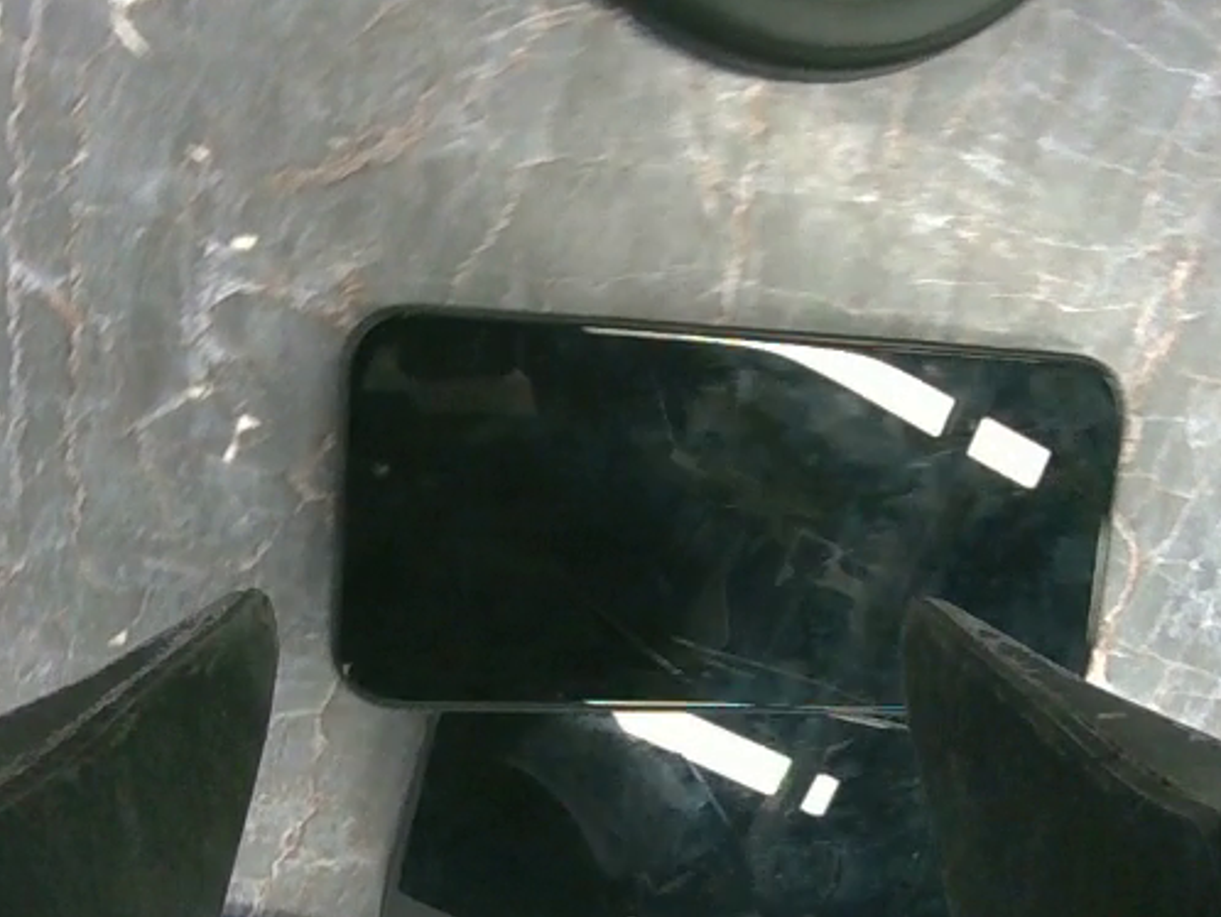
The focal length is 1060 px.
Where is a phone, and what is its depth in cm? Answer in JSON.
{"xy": [663, 506], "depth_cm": 19.0}
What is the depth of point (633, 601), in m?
0.192
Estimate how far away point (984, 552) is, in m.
0.201
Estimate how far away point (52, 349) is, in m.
0.181
